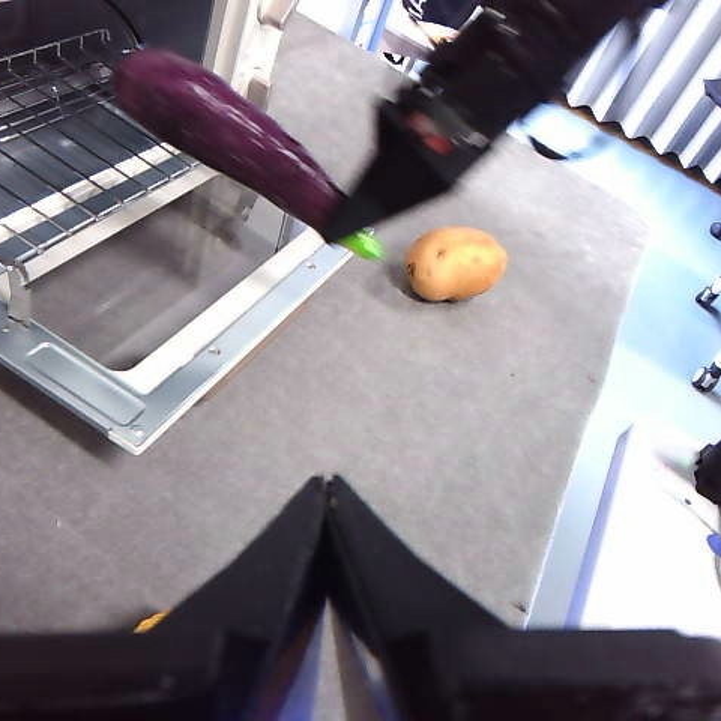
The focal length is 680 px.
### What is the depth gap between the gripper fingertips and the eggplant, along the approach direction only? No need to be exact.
26 centimetres.

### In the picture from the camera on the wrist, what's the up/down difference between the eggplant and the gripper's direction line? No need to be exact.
Up: 6 centimetres.

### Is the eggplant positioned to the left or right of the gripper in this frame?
Left.

